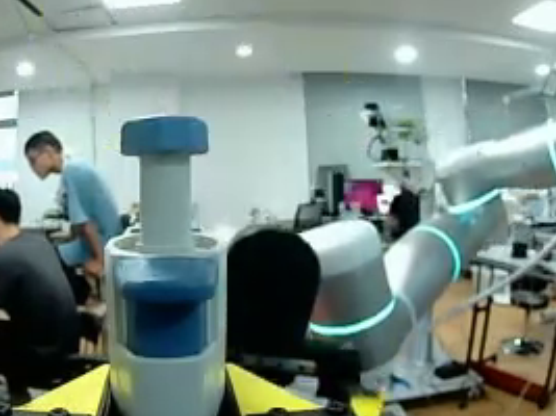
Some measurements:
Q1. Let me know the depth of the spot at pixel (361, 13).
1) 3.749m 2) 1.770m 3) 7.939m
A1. 1) 3.749m

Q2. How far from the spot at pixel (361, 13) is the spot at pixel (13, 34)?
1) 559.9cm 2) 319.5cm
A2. 2) 319.5cm

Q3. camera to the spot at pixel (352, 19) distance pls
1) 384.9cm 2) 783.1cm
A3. 1) 384.9cm

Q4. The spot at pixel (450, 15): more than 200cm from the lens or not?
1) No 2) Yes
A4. 2) Yes

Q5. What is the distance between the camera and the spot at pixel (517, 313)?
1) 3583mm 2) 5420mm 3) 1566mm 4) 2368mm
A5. 1) 3583mm

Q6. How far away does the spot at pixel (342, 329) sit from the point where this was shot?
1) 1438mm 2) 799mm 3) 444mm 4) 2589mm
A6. 3) 444mm

